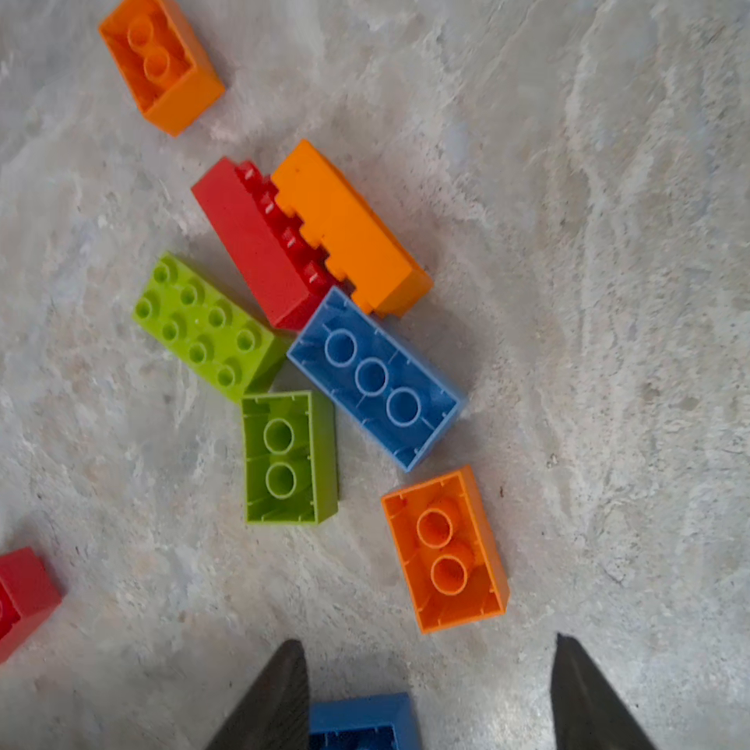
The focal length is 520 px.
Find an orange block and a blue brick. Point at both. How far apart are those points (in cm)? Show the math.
Orange block: at (343, 226), depth ≈ 19.1 cm
Blue brick: at (364, 368), depth ≈ 19.5 cm
Offset across the image ≈ 4.9 cm
Depth offset = 19.5 - 19.1 = 0.4 cm
Straight-line distance = √(offset across the image² + depth offset²) = √(4.9² + 0.4²) = 4.9 cm
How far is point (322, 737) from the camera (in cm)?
20.6
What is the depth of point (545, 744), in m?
0.199
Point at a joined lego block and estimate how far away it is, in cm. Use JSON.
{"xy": [437, 515], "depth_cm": 19.6}
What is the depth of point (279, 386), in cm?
22.8
